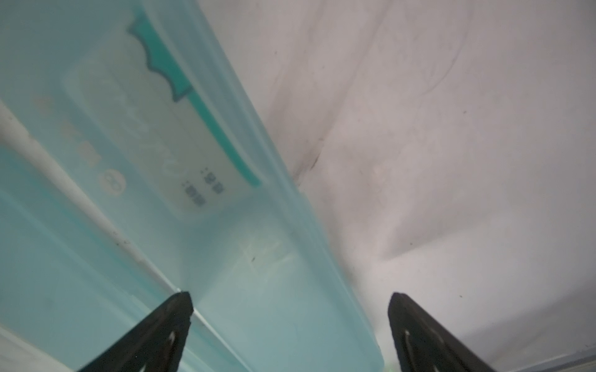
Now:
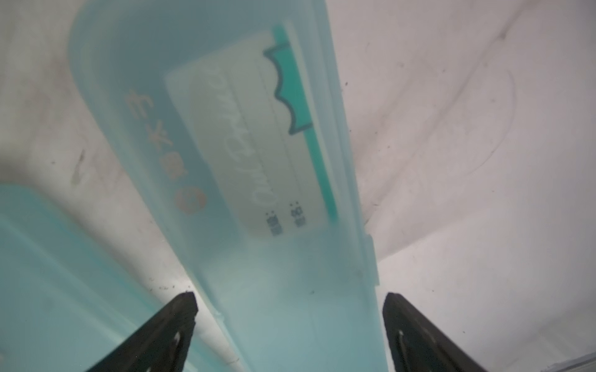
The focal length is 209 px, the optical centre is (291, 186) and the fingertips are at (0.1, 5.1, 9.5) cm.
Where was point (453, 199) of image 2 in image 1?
[413, 127]
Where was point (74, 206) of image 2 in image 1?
[37, 159]
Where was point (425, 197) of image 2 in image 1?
[378, 126]
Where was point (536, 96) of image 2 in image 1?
out of view
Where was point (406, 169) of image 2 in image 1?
[349, 93]
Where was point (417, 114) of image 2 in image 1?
[348, 22]
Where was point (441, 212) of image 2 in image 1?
[402, 144]
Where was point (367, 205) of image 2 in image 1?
[312, 140]
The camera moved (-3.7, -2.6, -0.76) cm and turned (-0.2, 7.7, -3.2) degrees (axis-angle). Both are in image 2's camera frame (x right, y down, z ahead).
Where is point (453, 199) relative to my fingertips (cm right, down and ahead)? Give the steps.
Match in image 1: (413, 127)
Lens distortion: small
Without the rotation = (413, 127) rotated by (0.2, -7.7, 3.2) degrees = (381, 136)
Disparity in x = 381 - 453 = -72 px
Pixels from centre = 381 - 291 = 90 px
Depth = (focal length * move right - pixels from centre * move ahead) / disparity = (209 * (-3.7) - 90 * (-0.76)) / (-72) = (-773.3 - (-68.4)) / (-72) = -704.9 / (-72) = 9.8 cm
Right of the camera = (x - centre x) * depth / focal length = (453 - 291) * 9.8 / 209 = 7.6 cm
Down from the camera = (y - centre y) * depth / focal length = (199 - 186) * 9.8 / 209 = 0.6 cm
From the fingertips = (right, down, depth) - fingertips = (7.6, 0.6, 9.8) - (0.1, 5.1, 9.5) = (7.5, -4.5, 0.3) cm
Between the fingers? no
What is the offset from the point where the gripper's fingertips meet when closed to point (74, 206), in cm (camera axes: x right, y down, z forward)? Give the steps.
Match in image 1: (37, 159)
Lens distortion: small
Without the rotation = (37, 159) rotated by (0.2, -7.7, 3.2) degrees = (-44, 135)
Disparity in x = -44 - 74 = -118 px
Pixels from centre = -44 - 291 = -335 px
Depth = (focal length * move right - pixels from centre * move ahead) / disparity = (209 * (-3.7) - (-335) * (-0.76)) / (-118) = (-773.3 - 254.6) / (-118) = -1027.9 / (-118) = 8.7 cm
Right of the camera = (x - centre x) * depth / focal length = (74 - 291) * 8.7 / 209 = -9.0 cm
Down from the camera = (y - centre y) * depth / focal length = (206 - 186) * 8.7 / 209 = 0.8 cm
From the fingertips = (right, down, depth) - fingertips = (-9.0, 0.8, 8.7) - (0.1, 5.1, 9.5) = (-9.1, -4.3, -0.8) cm
Between the fingers? no
